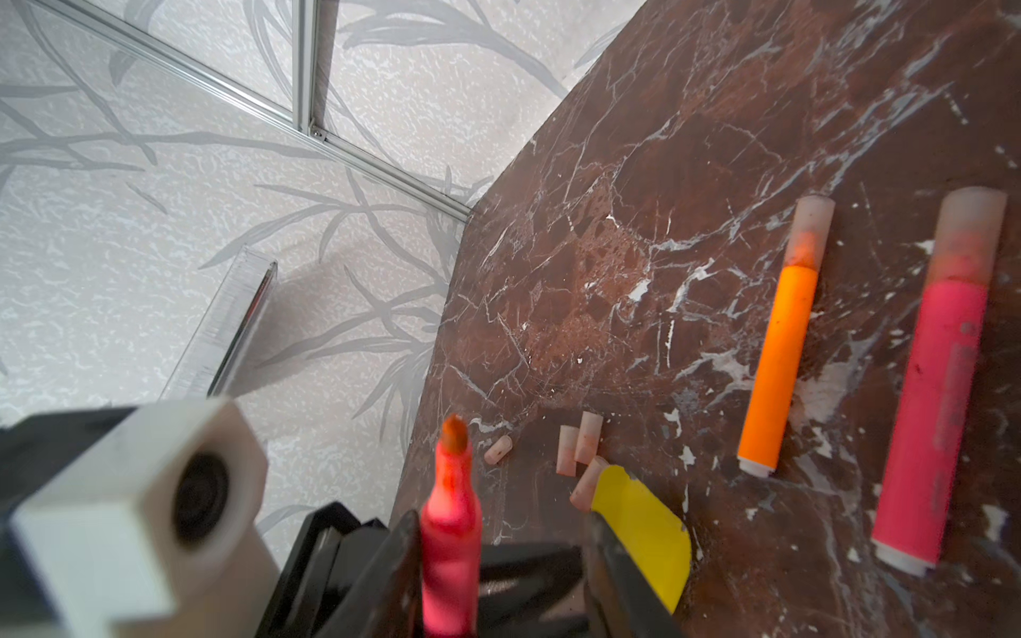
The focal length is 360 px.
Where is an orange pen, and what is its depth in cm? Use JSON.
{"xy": [813, 213], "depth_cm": 18.2}
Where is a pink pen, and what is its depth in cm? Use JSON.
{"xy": [452, 512], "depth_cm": 8.1}
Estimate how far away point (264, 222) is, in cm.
72.2
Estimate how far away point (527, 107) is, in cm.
63.6
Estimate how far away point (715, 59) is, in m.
0.296
